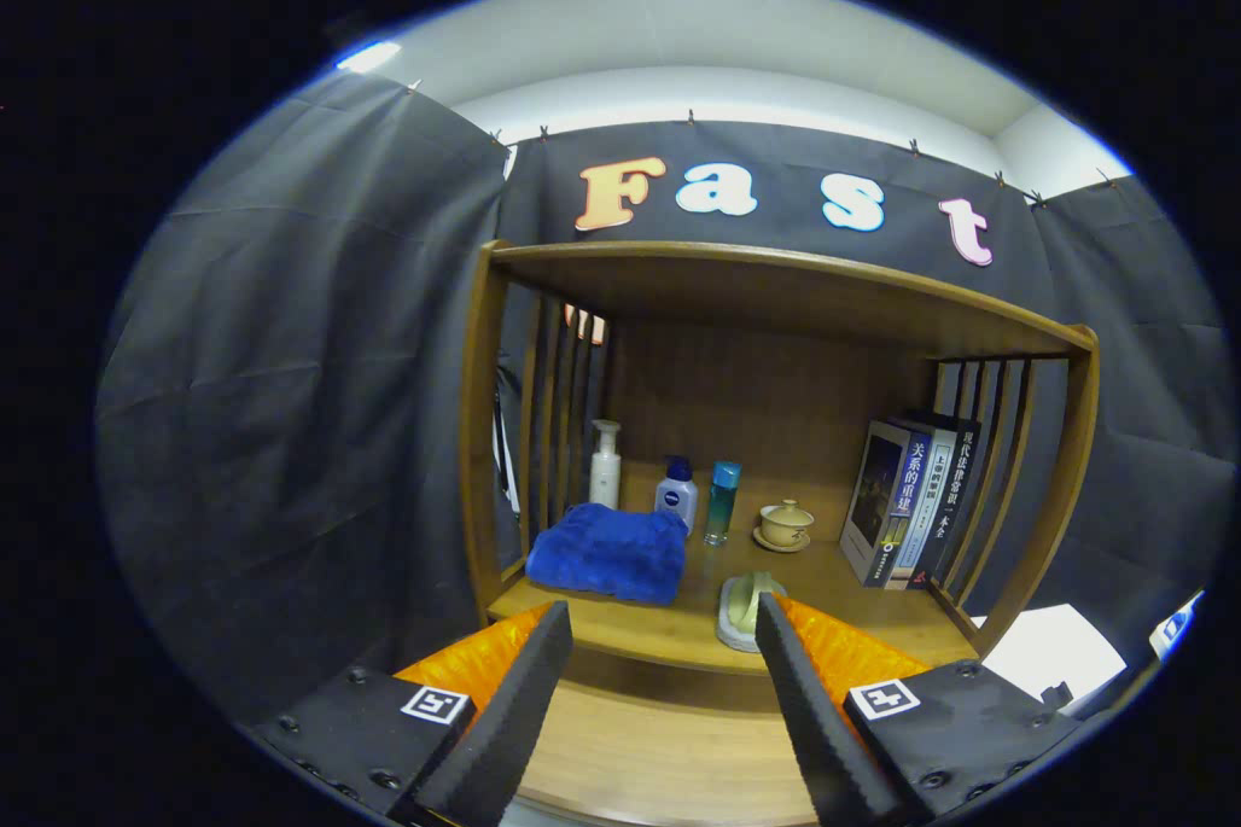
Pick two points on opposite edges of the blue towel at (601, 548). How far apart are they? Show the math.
Actual span ≈ 16.6 cm
Edges: (537, 538), (684, 561)
Apparent span = sqrt((684 - 537)^2 + (561 - 538)^2) = 149 px
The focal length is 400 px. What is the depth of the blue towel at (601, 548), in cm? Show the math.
Depth = focal length * actual span / apparent span = 400 * 16.6 / 149 = 44.6 cm
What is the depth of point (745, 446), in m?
0.634
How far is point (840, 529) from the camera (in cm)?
62.9
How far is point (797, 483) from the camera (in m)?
0.629
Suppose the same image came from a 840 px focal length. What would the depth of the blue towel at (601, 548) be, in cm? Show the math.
Depth = focal length * actual span / apparent span = 840 * 16.6 / 149 = 93.6 cm
